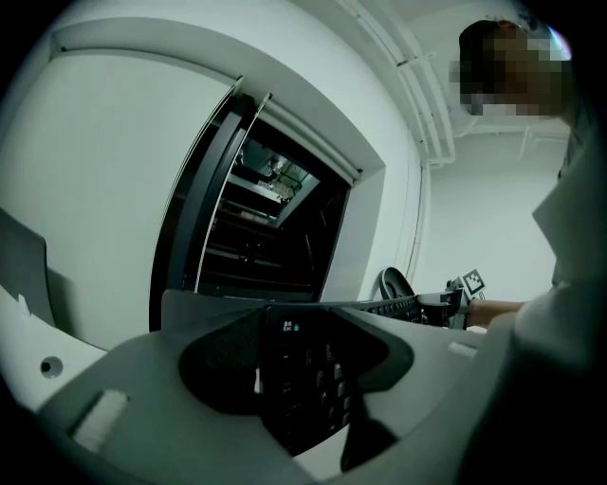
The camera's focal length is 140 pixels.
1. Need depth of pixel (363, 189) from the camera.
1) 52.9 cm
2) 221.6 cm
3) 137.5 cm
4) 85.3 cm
4
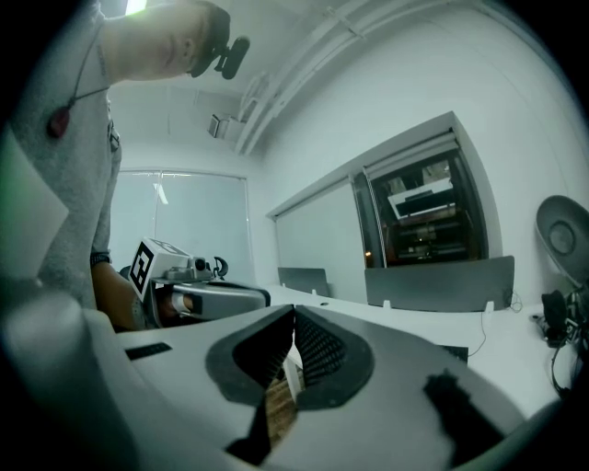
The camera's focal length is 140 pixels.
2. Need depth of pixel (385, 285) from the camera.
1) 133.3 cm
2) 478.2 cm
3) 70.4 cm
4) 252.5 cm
3
